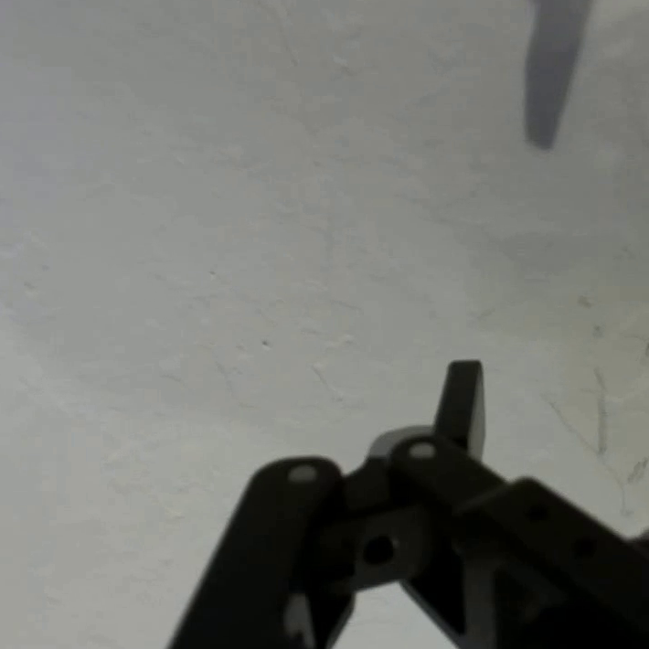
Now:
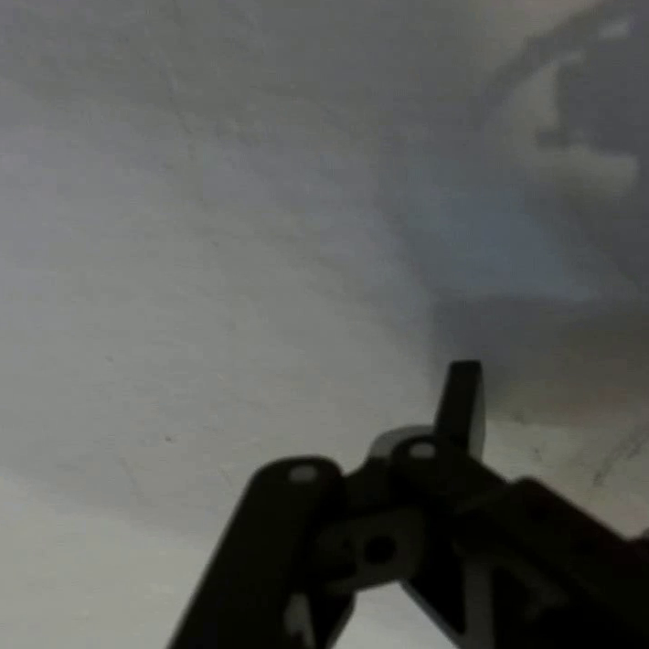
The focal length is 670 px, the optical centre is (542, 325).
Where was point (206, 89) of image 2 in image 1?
[312, 29]
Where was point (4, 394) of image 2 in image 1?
[112, 314]
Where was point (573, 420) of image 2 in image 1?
[628, 300]
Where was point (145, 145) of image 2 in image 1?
[255, 81]
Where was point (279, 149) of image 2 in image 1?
[376, 79]
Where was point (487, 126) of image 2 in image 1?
[558, 53]
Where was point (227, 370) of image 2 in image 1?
[323, 278]
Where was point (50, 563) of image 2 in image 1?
[151, 468]
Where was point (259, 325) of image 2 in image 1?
[354, 236]
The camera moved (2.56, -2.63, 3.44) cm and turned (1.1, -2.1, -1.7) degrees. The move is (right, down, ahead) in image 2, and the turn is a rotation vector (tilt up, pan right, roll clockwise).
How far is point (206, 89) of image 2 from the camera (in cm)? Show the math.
Same point in image 1: (312, 29)
Lens distortion: small
Corrected for the turn = (312, 29) rotated by (-1.1, 2.1, 1.7) degrees = (349, 41)
Parallax in x = 349 - 206 = 143 px
Pixels from centre = 349 - 542 = -193 px
Depth = (focal length * move right - pixels from centre * move ahead) / parallax = (670 * 2.56 - (-193) * 3.44) / 143 = (1715.2 - (-663.92)) / 143 = 2379.12 / 143 = 16.6 cm
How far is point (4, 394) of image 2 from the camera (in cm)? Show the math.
Same point in image 1: (112, 314)
Lens distortion: small
Corrected for the turn = (112, 314) rotated by (-1.1, 2.1, 1.7) degrees = (146, 315)
Parallax in x = 146 - 4 = 142 px
Pixels from centre = 146 - 542 = -396 px
Depth = (focal length * move right - pixels from centre * move ahead) / parallax = (670 * 2.56 - (-396) * 3.44) / 142 = (1715.2 - (-1362.24)) / 142 = 3077.44 / 142 = 21.7 cm
